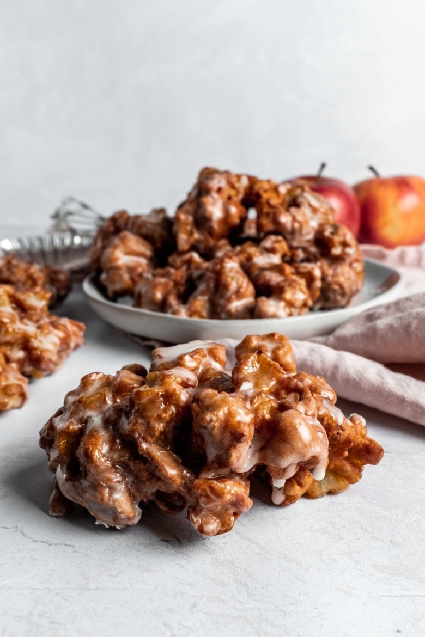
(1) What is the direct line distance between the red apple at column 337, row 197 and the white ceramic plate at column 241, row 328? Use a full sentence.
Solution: The red apple at column 337, row 197 and the white ceramic plate at column 241, row 328 sit about 26.8 centimeters from each other.
